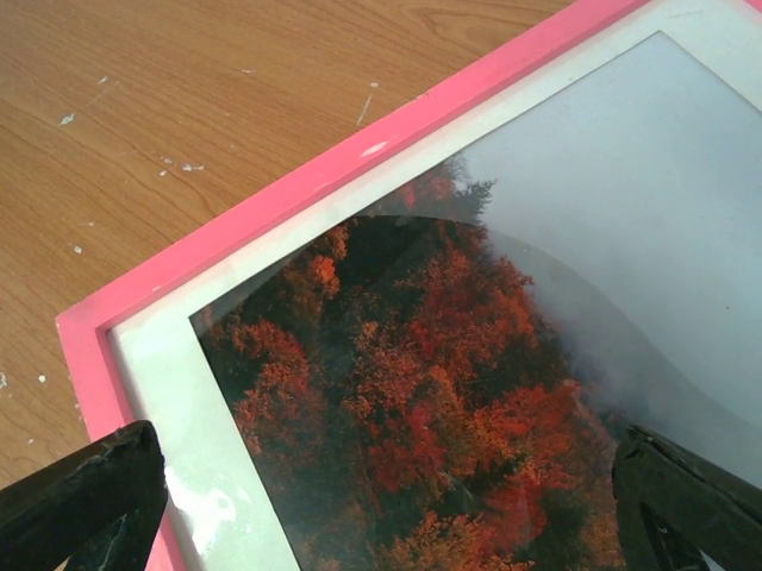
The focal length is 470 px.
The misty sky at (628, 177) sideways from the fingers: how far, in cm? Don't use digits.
right: twelve centimetres
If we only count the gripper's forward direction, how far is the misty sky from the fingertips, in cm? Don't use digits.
seventeen centimetres
